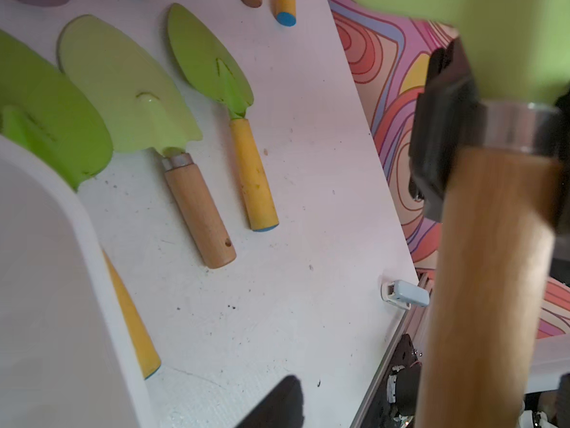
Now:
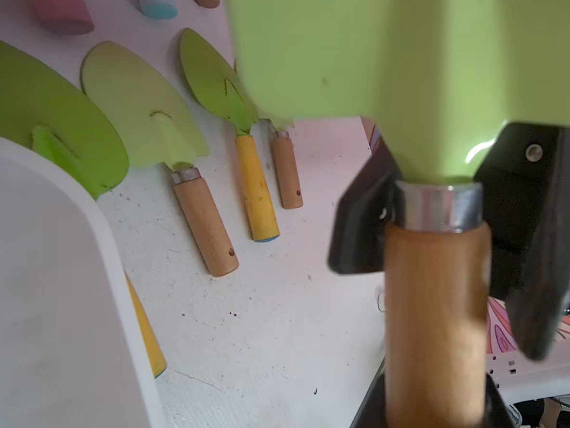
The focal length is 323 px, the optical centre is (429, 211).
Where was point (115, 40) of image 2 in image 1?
[95, 14]
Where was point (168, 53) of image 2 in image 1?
[155, 29]
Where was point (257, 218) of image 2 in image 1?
[255, 207]
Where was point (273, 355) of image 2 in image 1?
[274, 349]
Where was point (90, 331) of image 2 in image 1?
[72, 331]
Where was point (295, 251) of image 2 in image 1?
[295, 241]
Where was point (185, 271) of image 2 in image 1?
[179, 263]
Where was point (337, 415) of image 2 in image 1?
[341, 407]
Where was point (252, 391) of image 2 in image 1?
[253, 386]
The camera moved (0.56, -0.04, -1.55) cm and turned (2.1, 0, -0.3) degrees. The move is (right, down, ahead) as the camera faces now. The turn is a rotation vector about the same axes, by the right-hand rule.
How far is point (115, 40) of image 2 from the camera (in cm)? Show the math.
Match in image 1: (95, 14)
Lens distortion: small, but non-square pixels can throw off triangulation
Depth by eye: about 24.8 cm
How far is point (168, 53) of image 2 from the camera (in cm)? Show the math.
Match in image 1: (155, 29)
Lens distortion: small, but non-square pixels can throw off triangulation
Depth by eye: about 28.8 cm
